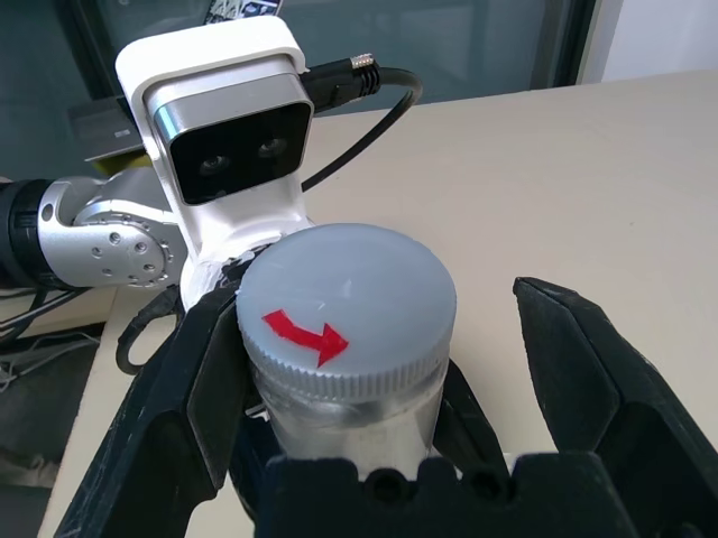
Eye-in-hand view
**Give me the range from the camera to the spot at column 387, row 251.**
The spot at column 387, row 251 lies at roughly 4.6 inches from the camera.

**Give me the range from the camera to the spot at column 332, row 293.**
The spot at column 332, row 293 lies at roughly 4.1 inches from the camera.

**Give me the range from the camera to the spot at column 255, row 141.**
The spot at column 255, row 141 lies at roughly 5.9 inches from the camera.

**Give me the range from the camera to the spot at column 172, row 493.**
The spot at column 172, row 493 lies at roughly 3.0 inches from the camera.

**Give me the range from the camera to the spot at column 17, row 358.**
The spot at column 17, row 358 lies at roughly 52.5 inches from the camera.

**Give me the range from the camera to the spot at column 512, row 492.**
The spot at column 512, row 492 lies at roughly 2.3 inches from the camera.

